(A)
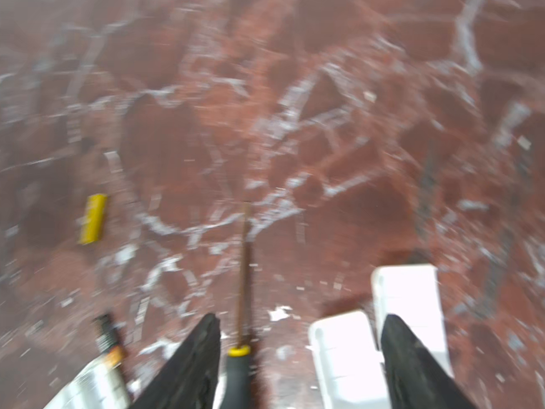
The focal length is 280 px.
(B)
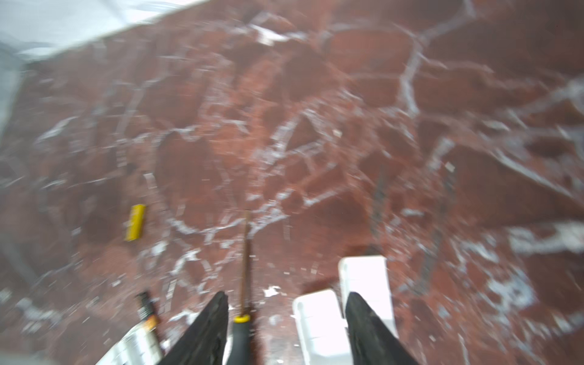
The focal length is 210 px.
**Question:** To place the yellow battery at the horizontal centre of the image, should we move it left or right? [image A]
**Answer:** Right

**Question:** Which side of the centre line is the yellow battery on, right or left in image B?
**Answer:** Left

